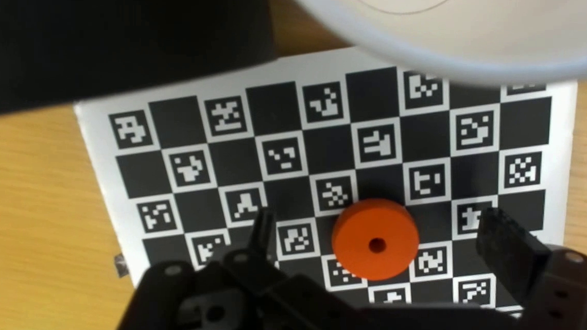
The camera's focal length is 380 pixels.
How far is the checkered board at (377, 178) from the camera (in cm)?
16.3
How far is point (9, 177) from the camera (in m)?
0.188
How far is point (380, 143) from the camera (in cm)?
15.7
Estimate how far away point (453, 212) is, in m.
0.166
